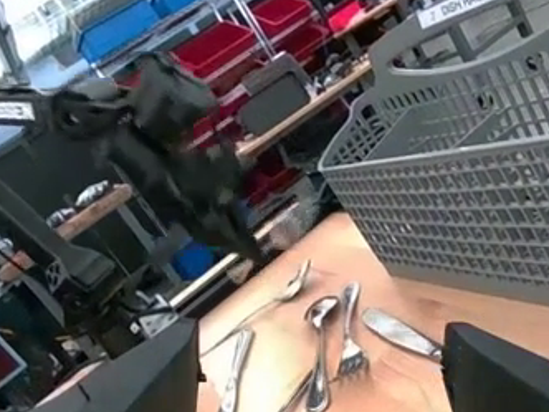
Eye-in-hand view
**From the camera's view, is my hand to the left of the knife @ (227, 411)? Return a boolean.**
False

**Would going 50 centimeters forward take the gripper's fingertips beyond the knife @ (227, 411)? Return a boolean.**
True

